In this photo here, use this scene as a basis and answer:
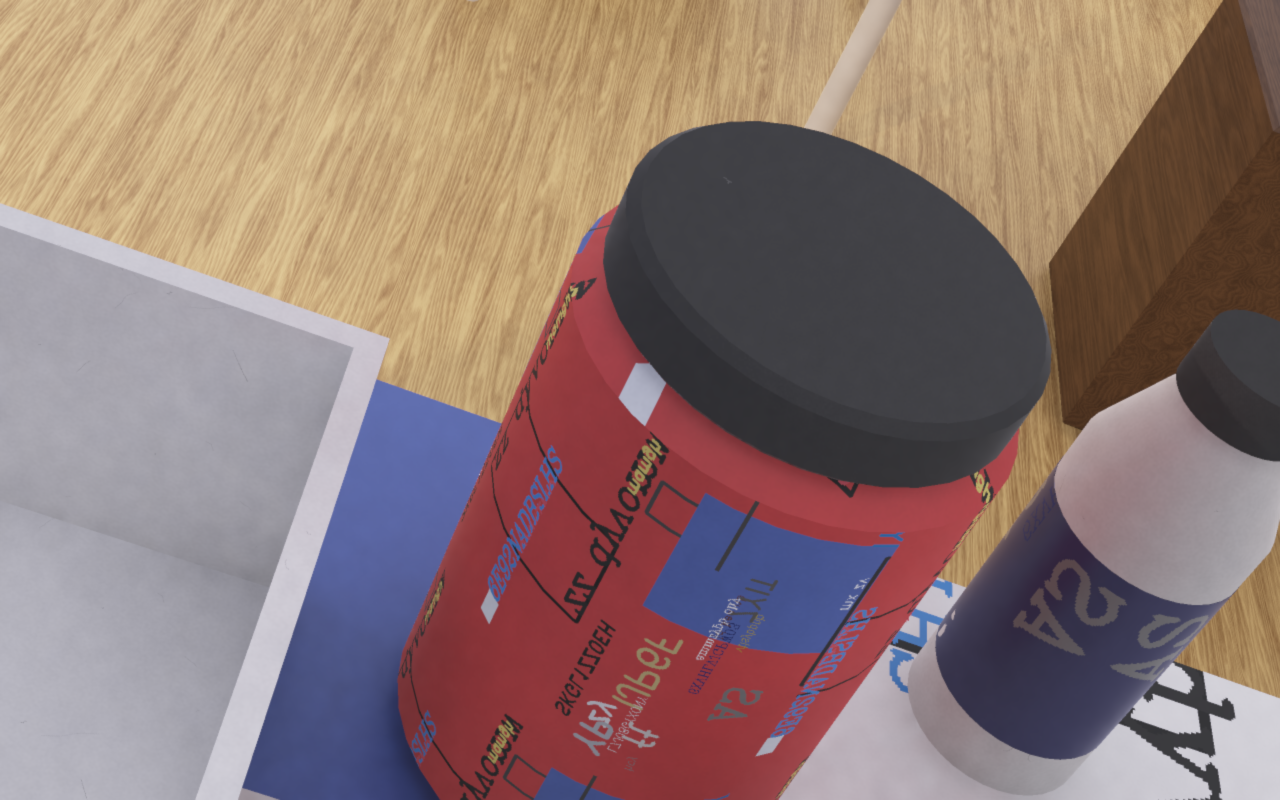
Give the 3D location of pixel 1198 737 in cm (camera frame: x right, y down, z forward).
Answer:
(14.1, 8.5, 46.5)

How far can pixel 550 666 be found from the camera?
329 millimetres

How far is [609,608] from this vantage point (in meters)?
0.314

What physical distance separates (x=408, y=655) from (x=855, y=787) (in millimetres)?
108

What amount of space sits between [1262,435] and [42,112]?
1.320m

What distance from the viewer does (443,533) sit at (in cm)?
42.3

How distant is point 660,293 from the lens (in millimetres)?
288

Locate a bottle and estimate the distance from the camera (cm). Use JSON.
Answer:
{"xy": [1110, 567], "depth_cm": 38.2}

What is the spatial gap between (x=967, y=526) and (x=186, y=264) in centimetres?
120.8

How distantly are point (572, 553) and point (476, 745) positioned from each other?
5.7 centimetres

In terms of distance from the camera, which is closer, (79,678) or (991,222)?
(79,678)

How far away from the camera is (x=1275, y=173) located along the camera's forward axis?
150.5cm

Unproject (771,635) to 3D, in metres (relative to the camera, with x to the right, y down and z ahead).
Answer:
(0.022, 0.040, 0.310)

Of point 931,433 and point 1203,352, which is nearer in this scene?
point 931,433

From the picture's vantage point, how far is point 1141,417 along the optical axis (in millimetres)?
379

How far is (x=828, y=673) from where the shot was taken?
1.066ft

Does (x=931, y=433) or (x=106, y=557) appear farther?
(x=106, y=557)

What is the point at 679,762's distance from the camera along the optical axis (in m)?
0.334
